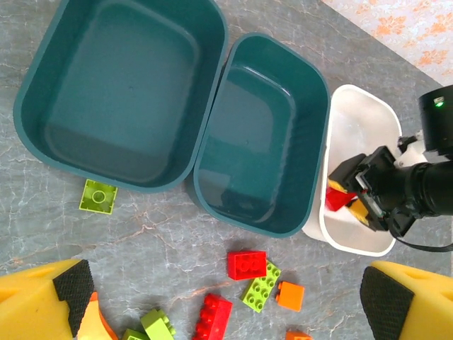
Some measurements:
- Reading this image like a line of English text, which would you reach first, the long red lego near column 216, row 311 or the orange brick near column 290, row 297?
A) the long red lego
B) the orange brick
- A) the long red lego
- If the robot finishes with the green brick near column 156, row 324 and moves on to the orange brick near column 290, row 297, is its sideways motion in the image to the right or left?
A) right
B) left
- A) right
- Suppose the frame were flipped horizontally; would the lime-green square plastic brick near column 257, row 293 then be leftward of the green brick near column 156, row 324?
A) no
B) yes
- B) yes
